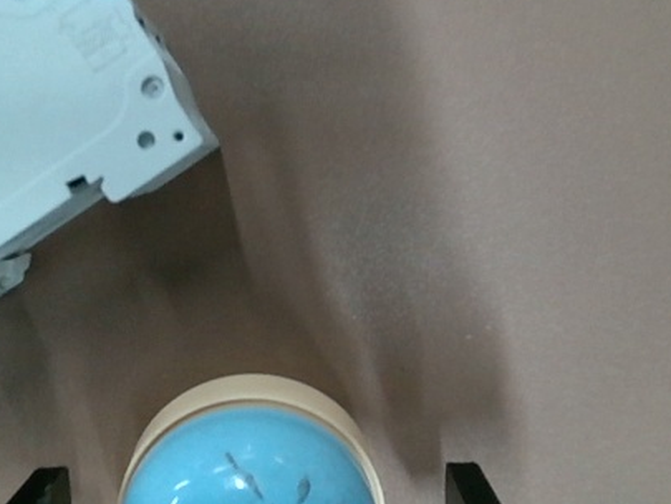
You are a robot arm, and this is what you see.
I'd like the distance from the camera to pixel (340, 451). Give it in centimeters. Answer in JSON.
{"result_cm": 14.2}
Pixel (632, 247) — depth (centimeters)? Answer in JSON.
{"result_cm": 16.1}
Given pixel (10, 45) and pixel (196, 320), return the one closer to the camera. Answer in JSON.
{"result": "pixel (10, 45)"}
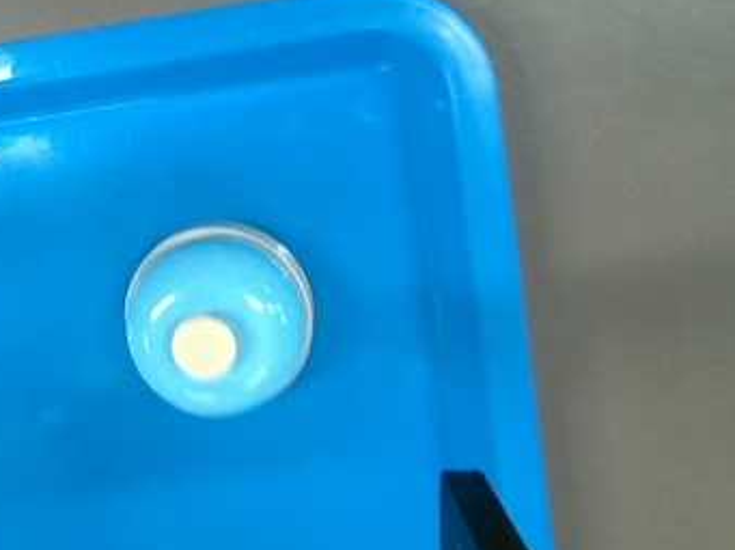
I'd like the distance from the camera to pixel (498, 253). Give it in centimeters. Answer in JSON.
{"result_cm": 26.6}
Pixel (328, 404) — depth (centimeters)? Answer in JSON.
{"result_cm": 30.5}
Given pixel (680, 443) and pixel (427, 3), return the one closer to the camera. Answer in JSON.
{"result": "pixel (427, 3)"}
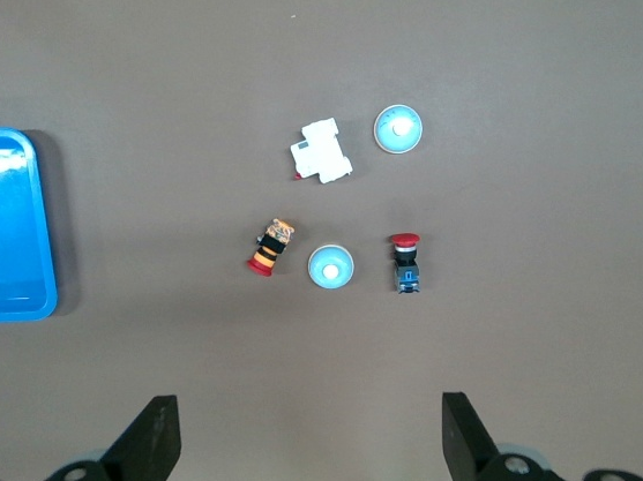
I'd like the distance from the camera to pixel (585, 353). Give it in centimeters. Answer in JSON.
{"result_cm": 65.3}
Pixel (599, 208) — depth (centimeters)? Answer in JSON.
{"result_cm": 61.4}
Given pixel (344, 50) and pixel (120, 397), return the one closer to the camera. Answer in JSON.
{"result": "pixel (344, 50)"}
